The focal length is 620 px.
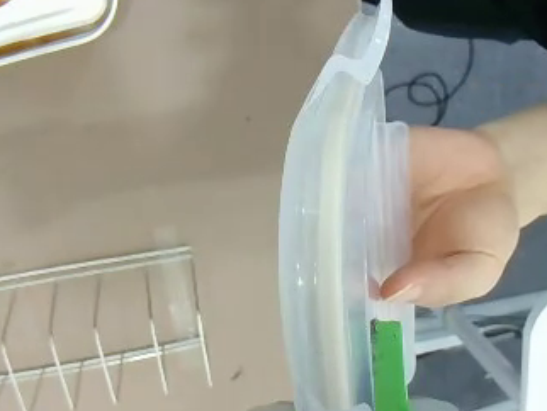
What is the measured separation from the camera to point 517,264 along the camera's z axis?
1647 millimetres

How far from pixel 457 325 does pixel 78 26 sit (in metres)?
0.884

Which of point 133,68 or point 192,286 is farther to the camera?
point 192,286

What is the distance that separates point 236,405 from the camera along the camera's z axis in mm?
564

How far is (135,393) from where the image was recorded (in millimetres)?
542

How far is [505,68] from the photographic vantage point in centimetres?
146.0

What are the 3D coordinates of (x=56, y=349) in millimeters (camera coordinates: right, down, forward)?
(-196, 123, 518)

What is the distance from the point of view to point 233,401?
562 millimetres

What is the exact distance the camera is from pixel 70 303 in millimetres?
508

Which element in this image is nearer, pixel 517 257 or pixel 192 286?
pixel 192 286

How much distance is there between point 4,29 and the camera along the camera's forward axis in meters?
0.440

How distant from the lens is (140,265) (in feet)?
1.665

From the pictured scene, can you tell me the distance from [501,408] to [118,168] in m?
1.730

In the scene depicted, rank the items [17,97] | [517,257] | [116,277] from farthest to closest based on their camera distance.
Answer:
1. [517,257]
2. [116,277]
3. [17,97]

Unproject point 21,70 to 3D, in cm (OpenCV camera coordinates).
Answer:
(-19.9, -10.4, 44.9)

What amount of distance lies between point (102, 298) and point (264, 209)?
0.157m

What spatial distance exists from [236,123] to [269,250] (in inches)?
4.43
